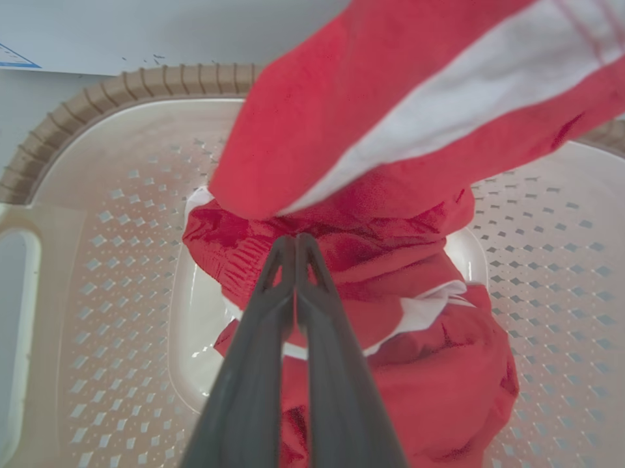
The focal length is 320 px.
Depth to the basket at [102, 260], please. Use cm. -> 17.8
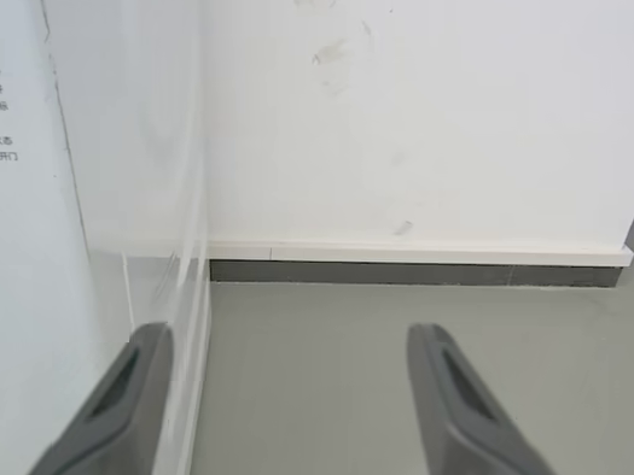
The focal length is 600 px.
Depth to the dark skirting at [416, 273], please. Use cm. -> 99.7
